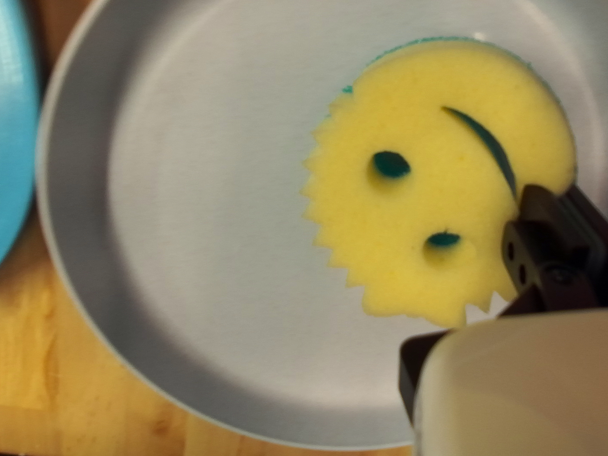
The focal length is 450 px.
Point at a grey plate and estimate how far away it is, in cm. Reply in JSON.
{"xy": [199, 81], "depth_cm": 17.6}
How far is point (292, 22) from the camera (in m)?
0.17
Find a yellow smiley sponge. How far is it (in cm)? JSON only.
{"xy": [407, 190], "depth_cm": 15.0}
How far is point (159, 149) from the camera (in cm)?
18.8
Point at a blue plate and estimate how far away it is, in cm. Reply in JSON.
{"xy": [1, 70], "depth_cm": 17.2}
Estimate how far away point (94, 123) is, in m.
0.17
